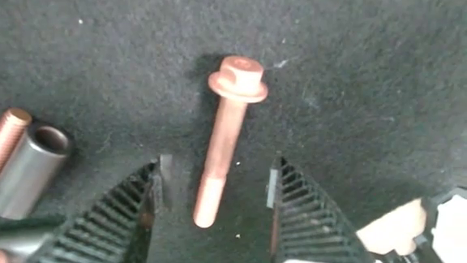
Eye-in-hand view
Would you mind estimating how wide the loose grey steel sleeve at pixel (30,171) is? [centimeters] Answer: Best guess: 1.7 cm.
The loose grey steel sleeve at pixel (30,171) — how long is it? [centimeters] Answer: It's about 4.1 cm long.
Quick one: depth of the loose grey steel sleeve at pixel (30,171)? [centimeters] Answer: About 13.7 cm from the camera.
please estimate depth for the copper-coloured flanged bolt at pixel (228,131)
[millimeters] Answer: Maybe 138 mm.
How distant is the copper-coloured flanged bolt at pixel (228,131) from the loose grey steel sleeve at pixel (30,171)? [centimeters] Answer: About 7.5 cm.
